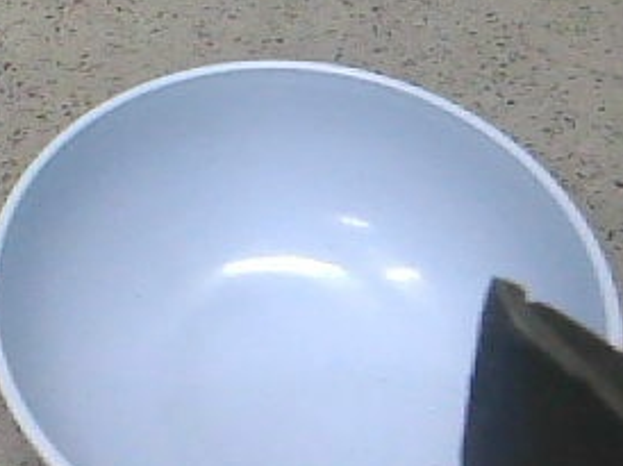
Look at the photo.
**Question:** 130 mm: is point x=244, y=380 farther than that from the camera?
**Answer:** Yep

**Question:** Tell me the distance between the camera and the blue bowl at x=296, y=319.
**Answer:** 297 mm

**Question:** Along the viewing direction, how far away is point x=499, y=269?
**Answer:** 284 mm

